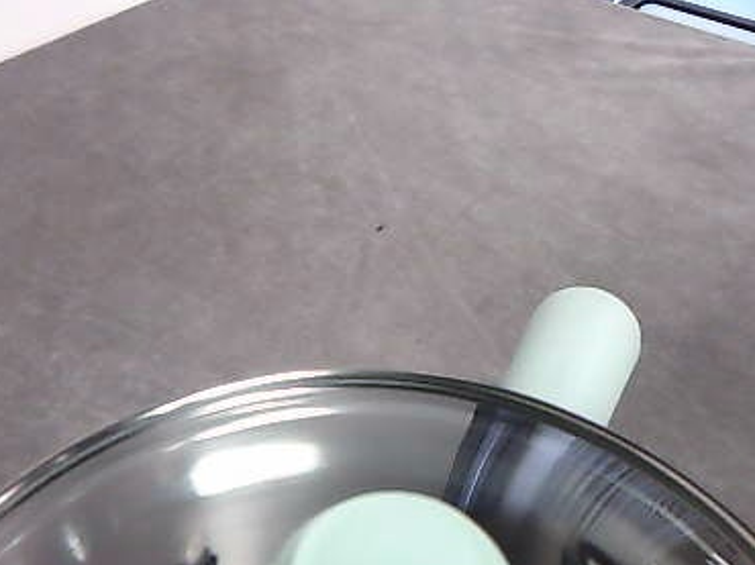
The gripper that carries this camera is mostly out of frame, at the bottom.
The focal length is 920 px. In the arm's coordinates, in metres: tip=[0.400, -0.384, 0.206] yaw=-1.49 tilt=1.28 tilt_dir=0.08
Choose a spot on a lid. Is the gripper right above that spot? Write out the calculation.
Lid: at (227, 468)
Spot straight below the gripper: (394, 543)
Gap right in the picture ≈ -0.033 m
Gap up in the picture ≈ 0.042 m
Picture right, in the arm's axes = (cos(yaw), sin(yaw)) = (cos(-1.49), sin(-1.49)) = (0.081, -0.997)
Picture up, in the arm's axes = (-sin(yaw), cos(yaw)) = (0.997, 0.081)
Move = gap right × picture right + gap up × picture up = -0.033 × (0.081, -0.997) + 0.042 × (0.997, 0.081) = (0.039, 0.036) m
New position = tip + move = (0.400, -0.384) + (0.039, 0.036) = (0.439, -0.348) m
Length of the move = √(0.039² + 0.036²) = 0.053 m
Lined up (within 0.02 m)? 0.053 ≥ 0.02, so no
